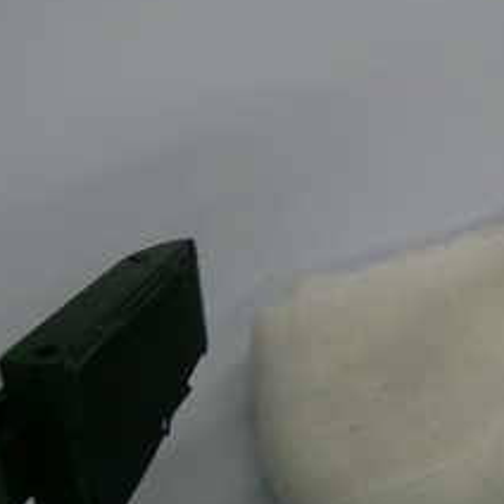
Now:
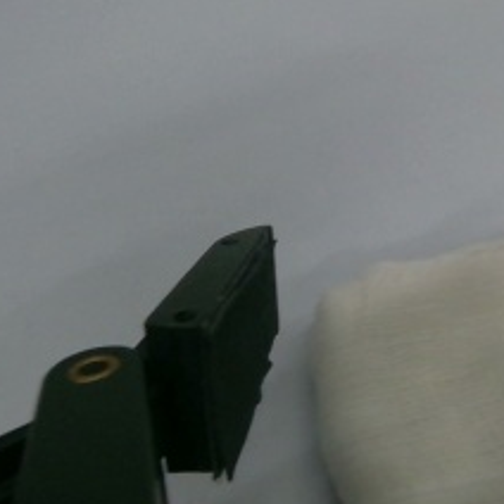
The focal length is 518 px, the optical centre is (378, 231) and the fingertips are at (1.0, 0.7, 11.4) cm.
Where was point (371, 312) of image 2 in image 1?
[302, 325]
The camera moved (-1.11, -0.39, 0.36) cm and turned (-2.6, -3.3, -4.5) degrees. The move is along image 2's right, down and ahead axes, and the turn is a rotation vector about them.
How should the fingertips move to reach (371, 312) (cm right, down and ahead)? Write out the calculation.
Same point in image 1: (302, 325)
Lens distortion: small
Corrected for the turn = (302, 325) rotated by (2.6, 3.3, 4.5) degrees = (327, 295)
Shift in x = 327 - 371 = -44 px
Pixels from centre = 327 - 378 = -51 px
Depth = (focal length × move right - pixels from centre × move ahead) / shift = (518 × (-1.11) - (-51) × 0.36) / (-44) = (-574.98 - (-18.36)) / (-44) = -556.62 / (-44) = 12.7 cm
Right of the camera = (x - centre x) × depth / focal length = (371 - 378) × 12.7 / 518 = -0.2 cm
Down from the camera = (y - centre y) × depth / focal length = (312 - 231) × 12.7 / 518 = 2.0 cm
Offset = (right, down, depth) - fingertips = (-0.2, 2.0, 12.7) - (1.0, 0.7, 11.4) = (-1.2, 1.3, 1.3) cm
Between the fingers? maybe
